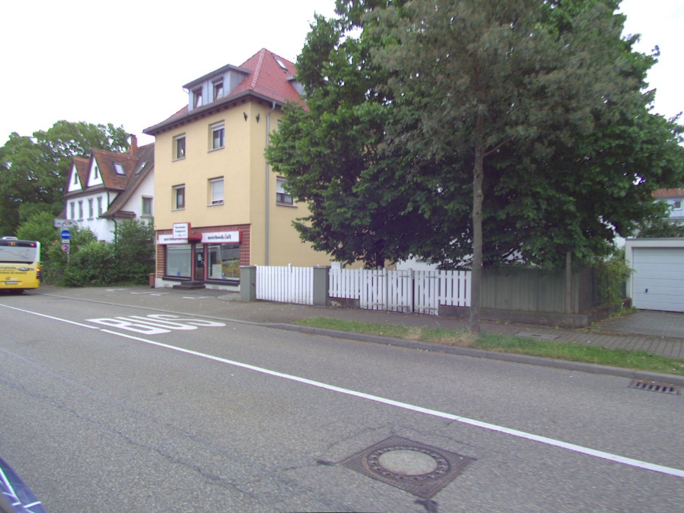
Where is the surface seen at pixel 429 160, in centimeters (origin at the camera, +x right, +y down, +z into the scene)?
(195, -208, 954)

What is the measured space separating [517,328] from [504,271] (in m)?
1.46

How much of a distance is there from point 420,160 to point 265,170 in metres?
12.7

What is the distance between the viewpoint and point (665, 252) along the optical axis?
15424 millimetres

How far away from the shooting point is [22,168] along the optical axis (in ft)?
119

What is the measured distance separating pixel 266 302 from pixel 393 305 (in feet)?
18.0

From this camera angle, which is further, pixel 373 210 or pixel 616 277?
pixel 616 277

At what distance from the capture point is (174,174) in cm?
2451

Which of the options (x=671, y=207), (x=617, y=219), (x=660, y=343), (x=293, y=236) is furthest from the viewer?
(x=293, y=236)

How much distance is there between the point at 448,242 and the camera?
35.8ft

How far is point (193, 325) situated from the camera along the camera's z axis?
1042 cm

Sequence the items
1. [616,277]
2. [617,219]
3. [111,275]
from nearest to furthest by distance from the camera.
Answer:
[617,219] < [616,277] < [111,275]

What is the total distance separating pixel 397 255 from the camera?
11692 millimetres

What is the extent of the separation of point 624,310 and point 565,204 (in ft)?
20.5

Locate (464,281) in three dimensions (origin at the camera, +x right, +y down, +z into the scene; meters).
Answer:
(3.01, 0.59, 10.57)

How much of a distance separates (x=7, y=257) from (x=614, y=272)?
26072mm

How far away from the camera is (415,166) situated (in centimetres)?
1022

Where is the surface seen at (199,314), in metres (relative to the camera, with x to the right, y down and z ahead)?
(-4.31, 1.71, 12.87)

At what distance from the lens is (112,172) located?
104 ft

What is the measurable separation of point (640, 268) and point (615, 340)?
1029 centimetres

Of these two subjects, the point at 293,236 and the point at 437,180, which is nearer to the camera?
the point at 437,180

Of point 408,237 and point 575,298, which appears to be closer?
point 575,298

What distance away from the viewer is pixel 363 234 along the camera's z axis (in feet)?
45.2
